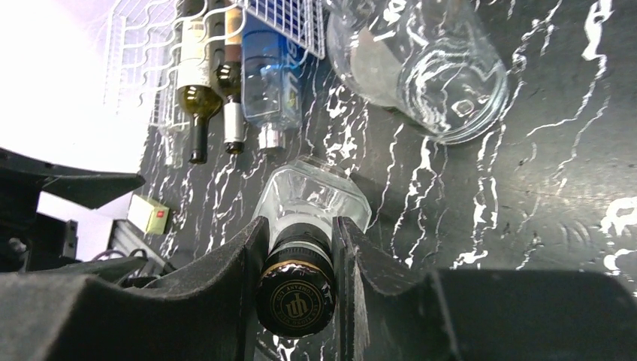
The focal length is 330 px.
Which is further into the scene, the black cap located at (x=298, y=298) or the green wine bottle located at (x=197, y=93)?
green wine bottle
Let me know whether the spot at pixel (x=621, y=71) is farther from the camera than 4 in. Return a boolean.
True
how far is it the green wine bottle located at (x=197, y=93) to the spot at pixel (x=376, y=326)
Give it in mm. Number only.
531
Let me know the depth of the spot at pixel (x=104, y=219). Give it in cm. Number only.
81.2
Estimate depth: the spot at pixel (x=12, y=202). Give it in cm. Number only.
28.6
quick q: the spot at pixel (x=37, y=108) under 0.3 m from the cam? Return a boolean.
False
